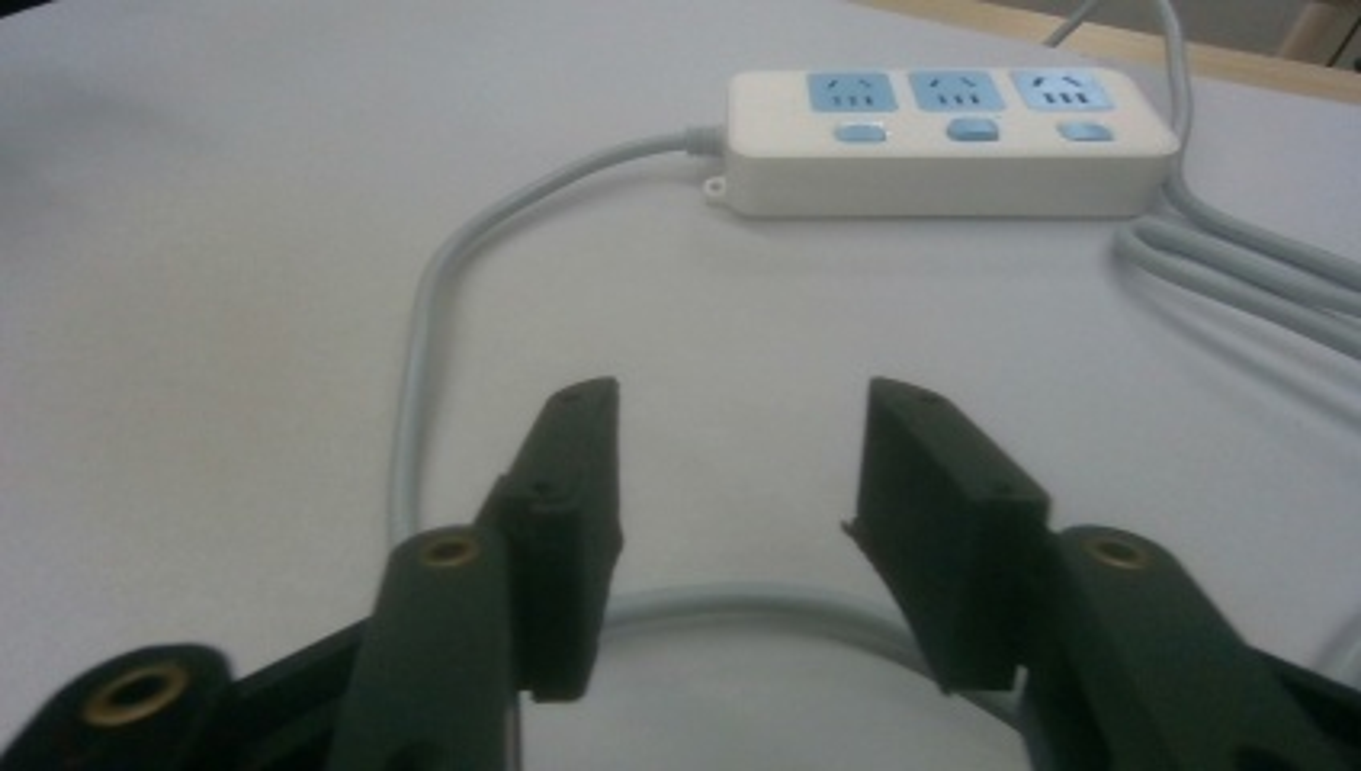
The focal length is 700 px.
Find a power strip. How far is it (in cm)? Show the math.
Pixel: (858, 142)
Edge pixels: (727, 142), (1176, 142)
Apparent size = 1176 - 727 = 449 px
Real size: about 16.4 cm
Depth = focal length * real size / apparent size = 700 * 16.4 / 449 = 25.6 cm
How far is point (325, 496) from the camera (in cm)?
20.0
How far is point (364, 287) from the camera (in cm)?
26.2
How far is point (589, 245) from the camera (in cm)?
27.1
